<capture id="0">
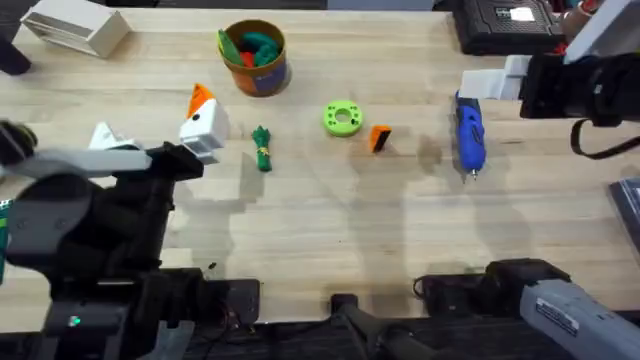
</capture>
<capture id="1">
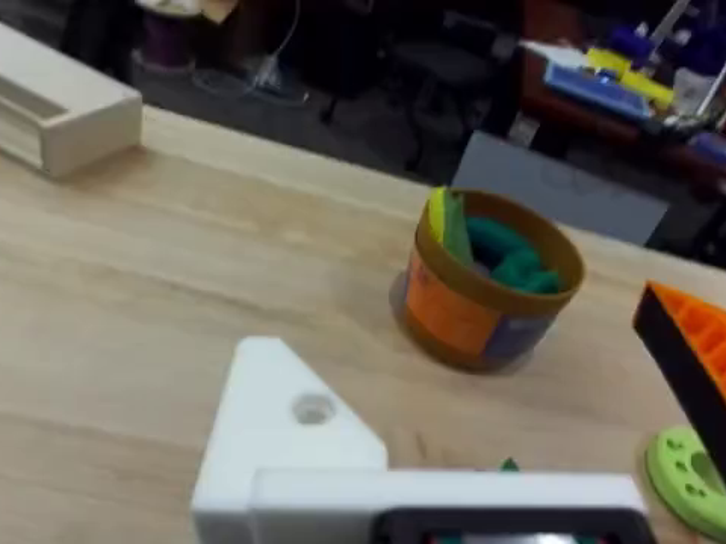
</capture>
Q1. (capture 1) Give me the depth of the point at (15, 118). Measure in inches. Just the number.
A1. 19.2

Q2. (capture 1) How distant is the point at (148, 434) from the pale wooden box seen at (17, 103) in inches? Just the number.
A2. 13.8

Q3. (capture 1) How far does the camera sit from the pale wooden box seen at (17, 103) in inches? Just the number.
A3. 20.0

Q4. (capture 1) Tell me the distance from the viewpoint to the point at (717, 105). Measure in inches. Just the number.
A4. 62.7

